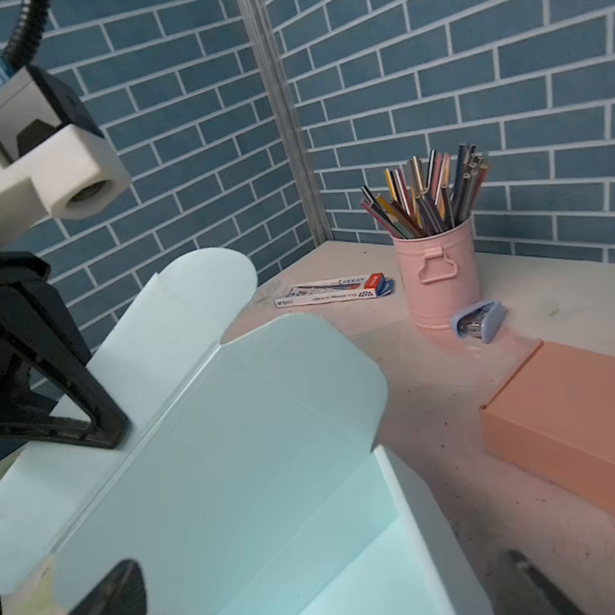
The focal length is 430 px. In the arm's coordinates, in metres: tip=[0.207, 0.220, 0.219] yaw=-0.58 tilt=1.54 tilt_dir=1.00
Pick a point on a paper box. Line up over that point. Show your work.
Paper box: pixel (287, 537)
Where the gripper would land: below the image
Gap right in the image ≈ -0.046 m
Gap up in the image ≈ 0.098 m
Image right, in the arm's axes = (cos(yaw), sin(yaw)) = (cos(-0.58), sin(-0.58)) = (0.836, -0.548)
Image up, in the arm's axes = (-sin(yaw), cos(yaw)) = (0.548, 0.836)
Move = gap right × image right + gap up × image up = -0.046 × (0.836, -0.548) + 0.098 × (0.548, 0.836) = (0.015, 0.107) m
Target = tip + move = (0.207, 0.220) + (0.015, 0.107) = (0.222, 0.327) m
Length of the move = √(0.015² + 0.107²) = 0.108 m
Lined up already (within 0.02 m)? 0.108 ≥ 0.02, so no
